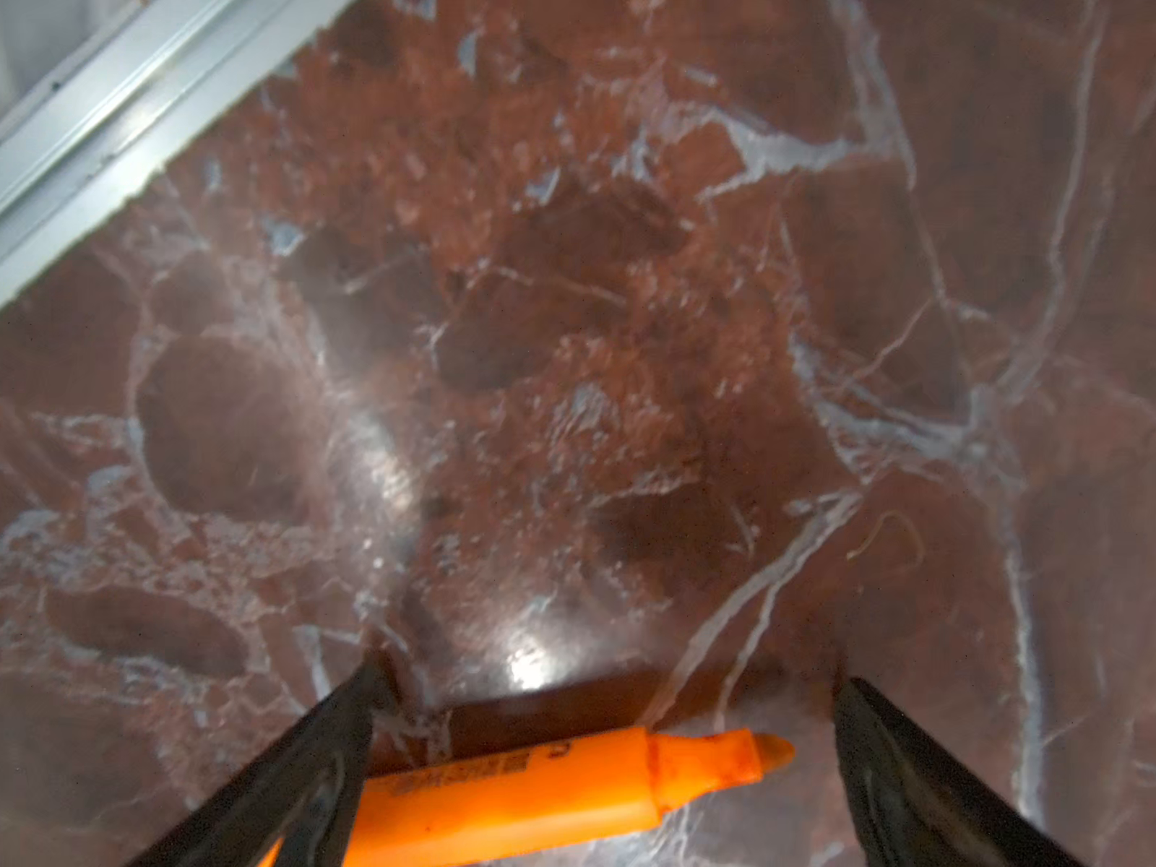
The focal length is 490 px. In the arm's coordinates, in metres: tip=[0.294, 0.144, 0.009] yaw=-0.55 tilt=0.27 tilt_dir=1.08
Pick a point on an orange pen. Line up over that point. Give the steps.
Orange pen: at (563, 792)
Going straight down, the gripper lands at: (597, 699)
Gap right in the image ≈ -0.006 m
Gap up in the image ≈ -0.009 m
Image right, in the arm's axes = (cos(yaw), sin(yaw)) = (cos(-0.55), sin(-0.55)) = (0.853, -0.523)
Image up, in the arm's axes = (-sin(yaw), cos(yaw)) = (0.523, 0.853)
Move = gap right · image right + gap up · image up = -0.006 · (0.853, -0.523) + (-0.009) · (0.523, 0.853) = (-0.010, -0.005) m
New position = tip + move = (0.294, 0.144) + (-0.010, -0.005) = (0.284, 0.139) m
Distance to move = √((-0.010)² + (-0.005)²) = 0.011 m
Lined up already (within 0.02 m)? 0.011 < 0.02, so yes
